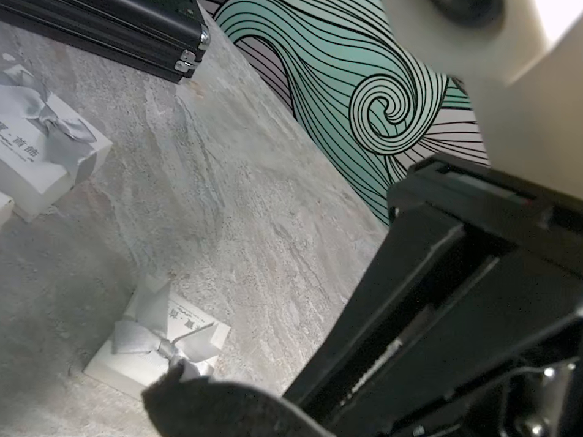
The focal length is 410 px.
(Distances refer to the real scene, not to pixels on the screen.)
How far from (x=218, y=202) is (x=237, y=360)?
0.502ft

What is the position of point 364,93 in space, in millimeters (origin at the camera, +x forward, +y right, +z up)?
(629, 108, 167)

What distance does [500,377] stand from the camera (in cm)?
8.4

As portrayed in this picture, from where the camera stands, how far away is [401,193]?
127mm

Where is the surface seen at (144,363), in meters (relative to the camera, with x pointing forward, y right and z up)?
(0.258, -0.093, -0.087)

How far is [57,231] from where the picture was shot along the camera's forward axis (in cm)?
29.8

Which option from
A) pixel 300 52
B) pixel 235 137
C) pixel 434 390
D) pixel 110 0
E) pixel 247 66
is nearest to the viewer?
pixel 434 390

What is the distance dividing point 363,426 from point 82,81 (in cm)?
39.5

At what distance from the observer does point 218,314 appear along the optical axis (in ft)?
1.12

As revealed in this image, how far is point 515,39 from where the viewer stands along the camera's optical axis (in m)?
0.06

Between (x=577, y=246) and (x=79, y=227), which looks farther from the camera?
(x=79, y=227)

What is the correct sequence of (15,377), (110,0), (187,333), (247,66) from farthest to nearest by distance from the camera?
(247,66)
(110,0)
(187,333)
(15,377)

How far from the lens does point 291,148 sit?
0.56m

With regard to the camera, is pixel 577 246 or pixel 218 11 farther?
pixel 218 11

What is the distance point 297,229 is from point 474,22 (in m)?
0.41

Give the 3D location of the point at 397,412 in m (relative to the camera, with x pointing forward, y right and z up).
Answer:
(0.084, 0.023, -0.040)

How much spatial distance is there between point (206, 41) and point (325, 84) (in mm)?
242

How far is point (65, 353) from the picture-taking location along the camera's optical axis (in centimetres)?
25.4

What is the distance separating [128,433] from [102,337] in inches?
2.42

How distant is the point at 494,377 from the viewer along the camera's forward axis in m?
0.08

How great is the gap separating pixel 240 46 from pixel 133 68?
0.27 m

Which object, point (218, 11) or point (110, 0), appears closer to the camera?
point (110, 0)

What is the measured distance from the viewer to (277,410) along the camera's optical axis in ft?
0.25
